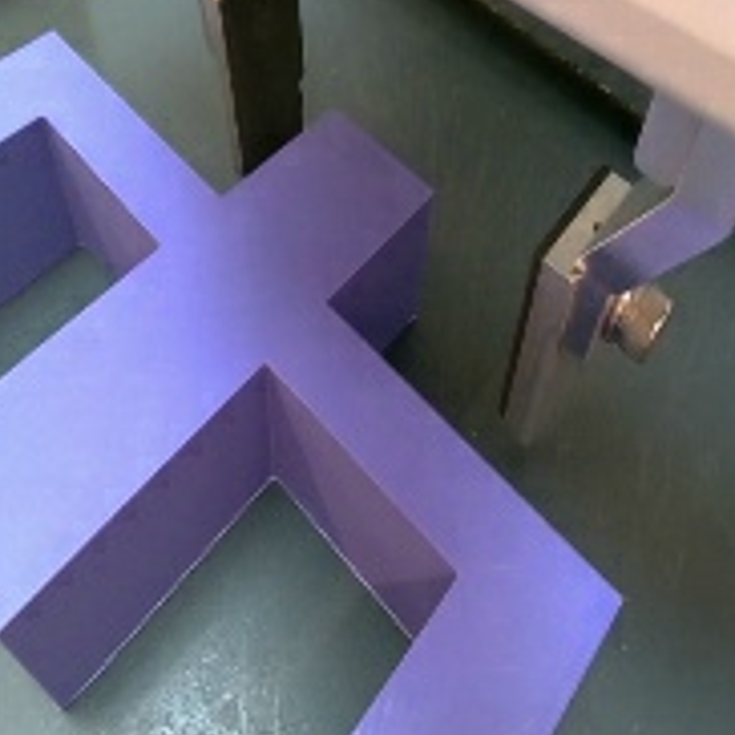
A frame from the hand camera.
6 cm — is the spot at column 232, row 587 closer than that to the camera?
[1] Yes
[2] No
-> 2
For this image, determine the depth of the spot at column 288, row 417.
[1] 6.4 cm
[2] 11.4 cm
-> 2
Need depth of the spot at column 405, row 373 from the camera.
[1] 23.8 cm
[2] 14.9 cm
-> 2
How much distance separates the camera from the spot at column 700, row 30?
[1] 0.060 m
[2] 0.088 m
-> 1
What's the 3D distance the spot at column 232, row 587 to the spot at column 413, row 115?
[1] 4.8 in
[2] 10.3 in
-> 1
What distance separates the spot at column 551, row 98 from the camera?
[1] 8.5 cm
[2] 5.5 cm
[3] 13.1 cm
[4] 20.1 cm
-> 4
